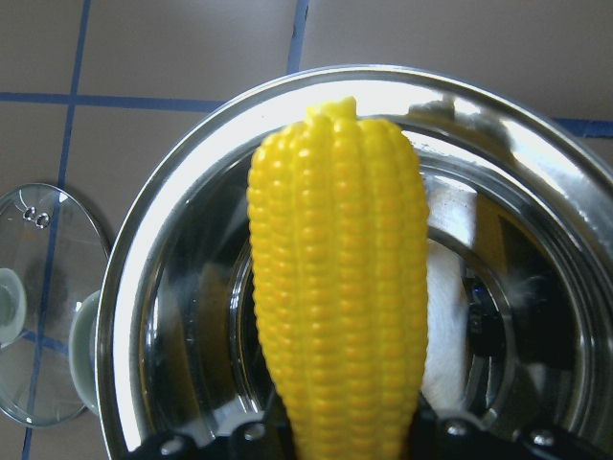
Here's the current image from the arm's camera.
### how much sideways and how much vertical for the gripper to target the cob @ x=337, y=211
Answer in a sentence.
Adjust 0.4cm to the left and 6.8cm up.

